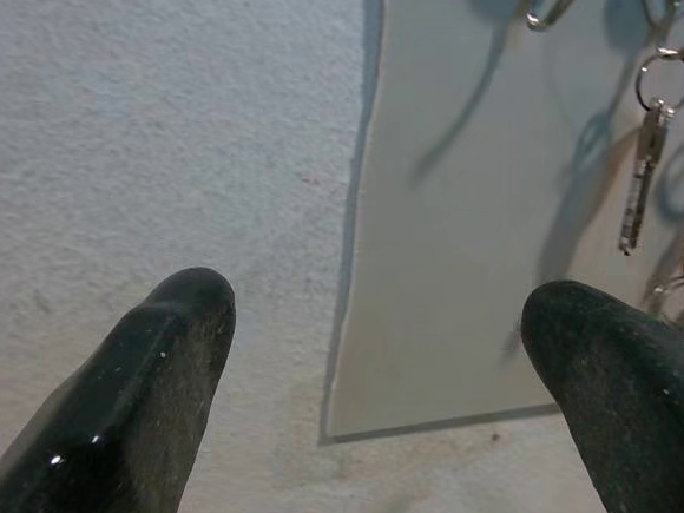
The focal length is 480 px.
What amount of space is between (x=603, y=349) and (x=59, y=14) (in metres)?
0.142

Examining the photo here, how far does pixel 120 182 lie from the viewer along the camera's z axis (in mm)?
138

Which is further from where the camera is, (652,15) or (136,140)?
(652,15)

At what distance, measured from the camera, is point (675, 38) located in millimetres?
172

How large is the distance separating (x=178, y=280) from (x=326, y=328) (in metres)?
0.091

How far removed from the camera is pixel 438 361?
7.81 inches

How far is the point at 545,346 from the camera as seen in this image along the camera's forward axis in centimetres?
9.2

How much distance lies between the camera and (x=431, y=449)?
219 mm

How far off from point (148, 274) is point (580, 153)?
0.524 feet

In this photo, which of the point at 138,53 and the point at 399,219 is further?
the point at 399,219

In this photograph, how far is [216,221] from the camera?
0.150 m

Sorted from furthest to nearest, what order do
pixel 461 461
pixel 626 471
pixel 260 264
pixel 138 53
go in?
pixel 461 461 → pixel 260 264 → pixel 138 53 → pixel 626 471

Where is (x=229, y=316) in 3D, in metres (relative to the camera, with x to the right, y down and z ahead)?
(-0.023, 0.012, 0.097)

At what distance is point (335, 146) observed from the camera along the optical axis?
0.153 meters

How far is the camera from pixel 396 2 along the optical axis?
14.2cm

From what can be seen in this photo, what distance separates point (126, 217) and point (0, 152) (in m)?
0.034

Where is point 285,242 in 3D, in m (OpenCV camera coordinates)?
(-0.019, -0.005, 0.160)

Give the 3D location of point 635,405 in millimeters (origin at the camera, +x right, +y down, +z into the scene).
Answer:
(41, 21, 66)

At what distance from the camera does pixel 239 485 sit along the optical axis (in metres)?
0.193

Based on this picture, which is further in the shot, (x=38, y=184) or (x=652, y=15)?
(x=652, y=15)

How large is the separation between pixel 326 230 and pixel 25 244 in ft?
0.291

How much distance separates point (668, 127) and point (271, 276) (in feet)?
0.542

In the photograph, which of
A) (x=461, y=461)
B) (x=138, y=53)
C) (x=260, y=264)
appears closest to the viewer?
(x=138, y=53)
